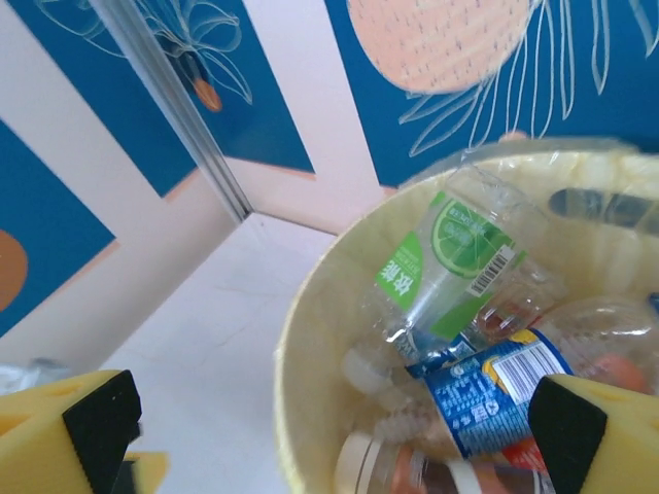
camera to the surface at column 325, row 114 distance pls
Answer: The surface at column 325, row 114 sits about 536 mm away.
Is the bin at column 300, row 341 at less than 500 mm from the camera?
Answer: Yes.
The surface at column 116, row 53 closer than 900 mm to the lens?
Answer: Yes.
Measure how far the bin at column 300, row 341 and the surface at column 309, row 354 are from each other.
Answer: Close to 12 mm.
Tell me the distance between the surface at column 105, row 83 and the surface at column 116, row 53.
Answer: roughly 53 mm
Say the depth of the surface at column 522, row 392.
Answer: Approximately 225 mm.
